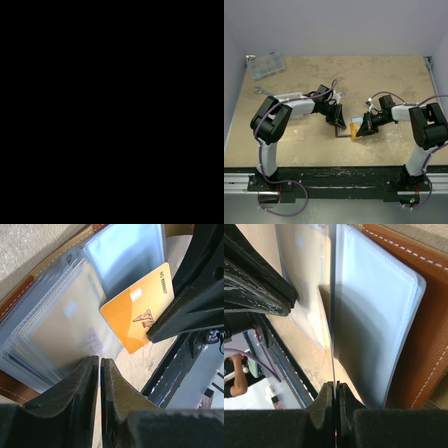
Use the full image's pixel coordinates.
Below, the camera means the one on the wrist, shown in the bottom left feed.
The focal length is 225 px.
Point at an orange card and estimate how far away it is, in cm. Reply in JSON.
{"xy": [136, 309], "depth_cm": 16.0}
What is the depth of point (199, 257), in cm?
15.6
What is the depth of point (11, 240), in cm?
10.3
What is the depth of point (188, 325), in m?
0.193
